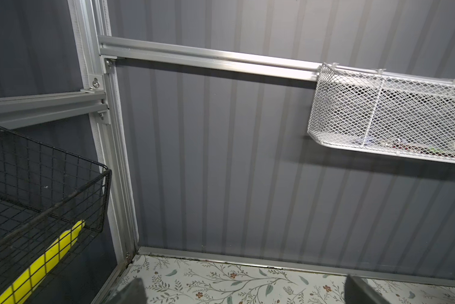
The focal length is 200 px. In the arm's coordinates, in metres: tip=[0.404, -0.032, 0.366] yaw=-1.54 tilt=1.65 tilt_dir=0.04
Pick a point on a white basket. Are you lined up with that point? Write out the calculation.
White basket: at (385, 118)
Where the gripper would land if it went straight down: below the picture
Gap right in the picture: about 0.215 m
Gap up in the picture: about 0.249 m
Picture right, in the arm's axes = (cos(yaw), sin(yaw)) = (cos(-1.54), sin(-1.54)) = (0.031, -1.000)
Picture up, in the arm's axes = (-sin(yaw), cos(yaw)) = (1.000, 0.031)
Move = gap right * picture right + gap up * picture up = 0.215 * (0.031, -1.000) + 0.249 * (1.000, 0.031) = (0.256, -0.207) m
New position = tip + move = (0.404, -0.032) + (0.256, -0.207) = (0.660, -0.239) m
Distance to move = sqrt(0.256^2 + (-0.207)^2) = 0.329 m
Lined up (within 0.02 m)? 0.329 >= 0.02, so no
